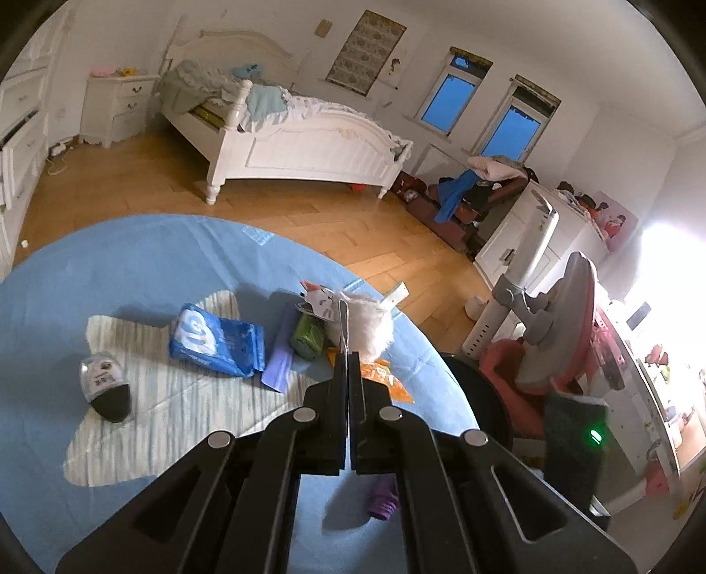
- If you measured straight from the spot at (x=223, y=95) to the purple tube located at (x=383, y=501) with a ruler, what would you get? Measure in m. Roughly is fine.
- About 1.87m.
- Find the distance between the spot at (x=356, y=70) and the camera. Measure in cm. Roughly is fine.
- Roughly 295cm.
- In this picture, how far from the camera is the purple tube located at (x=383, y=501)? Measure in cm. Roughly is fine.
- Looks like 17cm.
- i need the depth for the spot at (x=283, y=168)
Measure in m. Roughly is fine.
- Depth: 1.58m.
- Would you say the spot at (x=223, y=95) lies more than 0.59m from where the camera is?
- yes
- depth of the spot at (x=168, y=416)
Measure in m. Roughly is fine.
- Around 0.15m.
